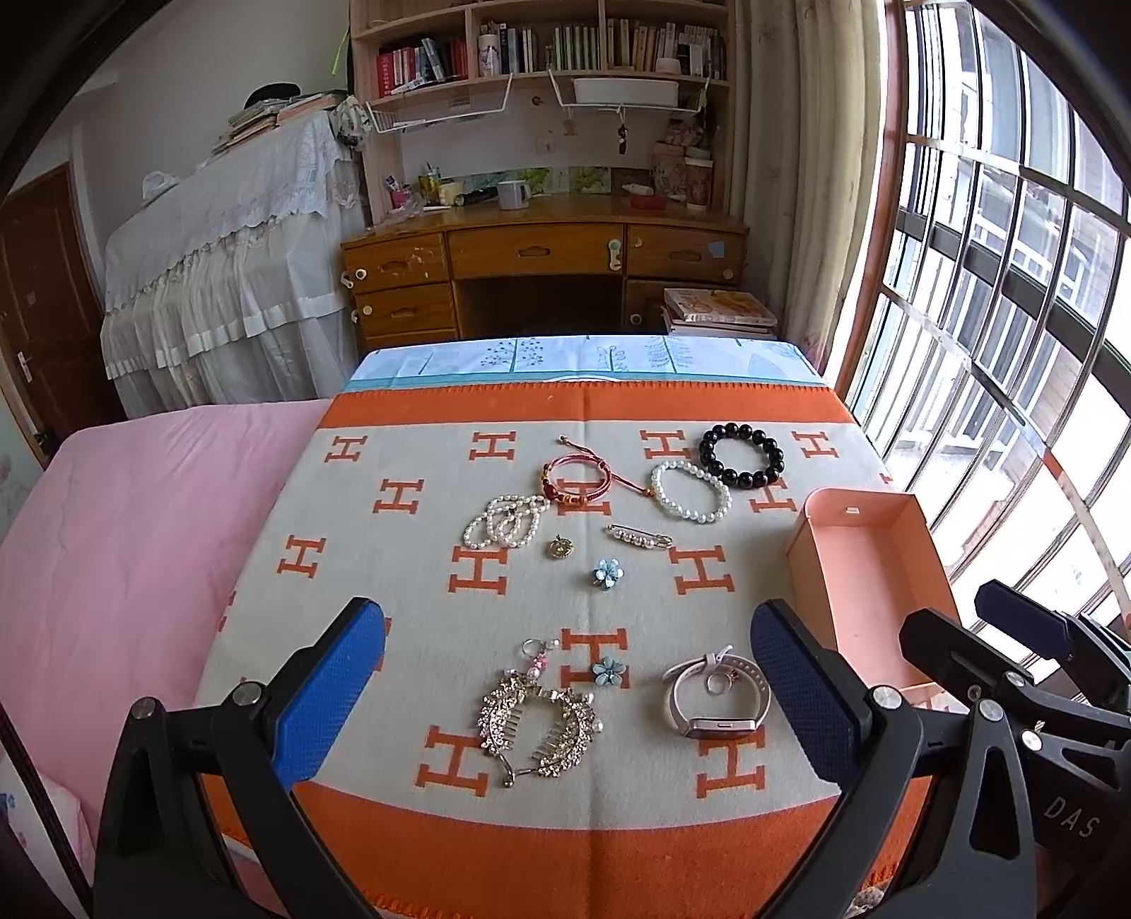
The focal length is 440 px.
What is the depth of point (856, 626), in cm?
26.4
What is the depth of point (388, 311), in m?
1.202
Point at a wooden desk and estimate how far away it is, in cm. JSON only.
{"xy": [545, 255], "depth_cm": 108.0}
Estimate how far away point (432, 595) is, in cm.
31.4
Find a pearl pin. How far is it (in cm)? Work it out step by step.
Position in the image: (640, 536)
Endpoints: (604, 530), (672, 546)
Span in pixels = sqrt((672 - 604)^2 + (546 - 530)^2) = 70 px
Real span: about 5.6 cm
Depth = focal length * real span / span in pixels = 440 * 5.6 / 70 = 35.2 cm
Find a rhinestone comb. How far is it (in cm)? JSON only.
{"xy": [541, 722], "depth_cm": 24.5}
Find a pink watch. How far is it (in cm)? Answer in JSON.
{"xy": [718, 697], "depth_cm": 24.8}
